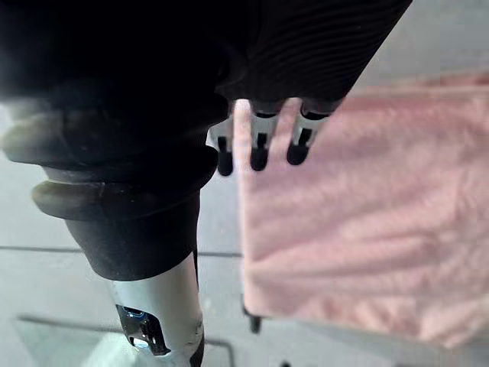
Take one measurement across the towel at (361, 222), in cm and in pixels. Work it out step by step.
True size: about 31.1 cm
Edges: (361, 90), (361, 329)
Apparent size = 329 - 90 = 239 px
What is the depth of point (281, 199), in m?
0.288
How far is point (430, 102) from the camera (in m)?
0.244
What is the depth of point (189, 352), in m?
0.084
